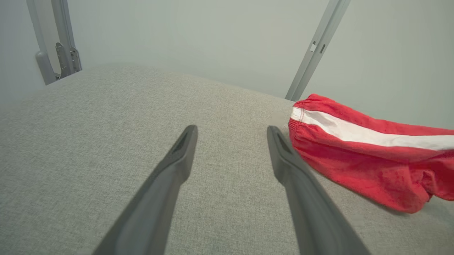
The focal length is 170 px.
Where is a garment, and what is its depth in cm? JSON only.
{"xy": [387, 158], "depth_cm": 22.3}
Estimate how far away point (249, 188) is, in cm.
20.9
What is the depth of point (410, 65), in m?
0.68
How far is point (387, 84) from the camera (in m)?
0.73
